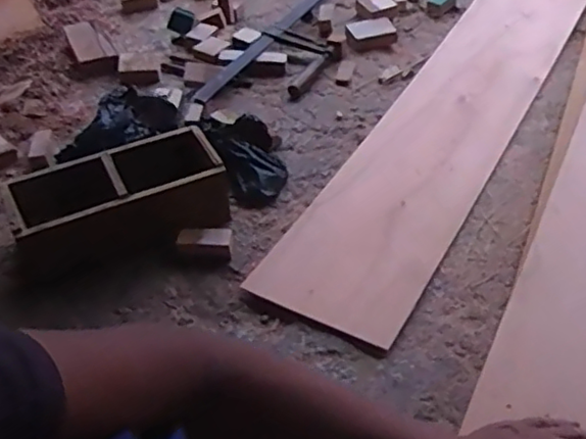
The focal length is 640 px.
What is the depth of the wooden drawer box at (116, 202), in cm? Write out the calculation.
Edge pixels: (11, 230), (225, 168)
Real span ≈ 32.8 cm
Span in pixels = sqrt((225 - 11)^2 + (230 - 168)^2) = 223 px
Depth = focal length * real span / span in pixels = 640 * 32.8 / 223 = 94.1 cm
